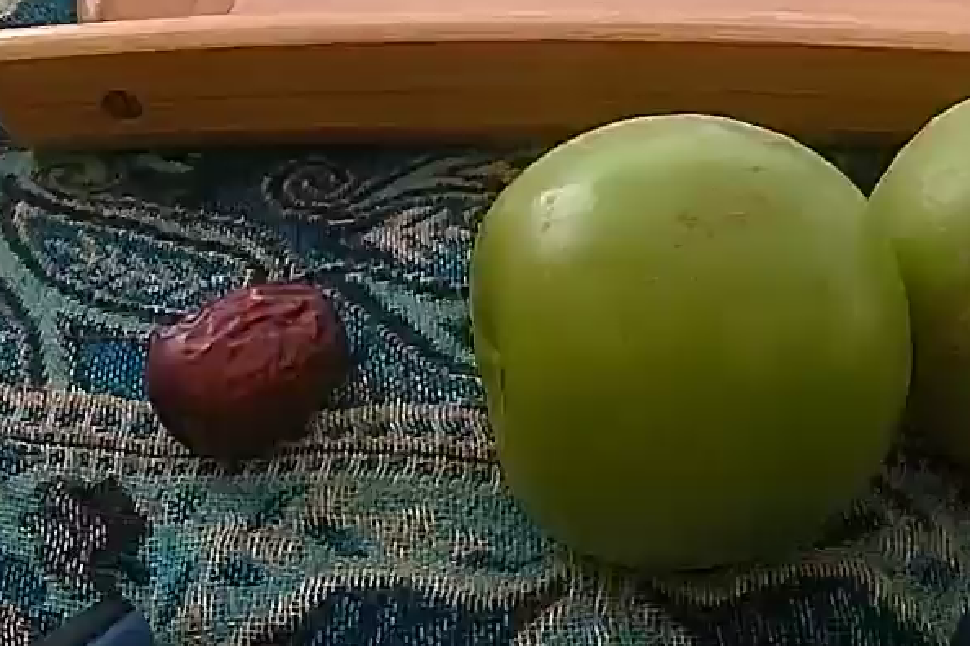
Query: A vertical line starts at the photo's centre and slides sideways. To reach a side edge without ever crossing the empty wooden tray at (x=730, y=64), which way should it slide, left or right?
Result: Left.
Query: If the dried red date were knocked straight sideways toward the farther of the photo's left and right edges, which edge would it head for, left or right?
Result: Right.
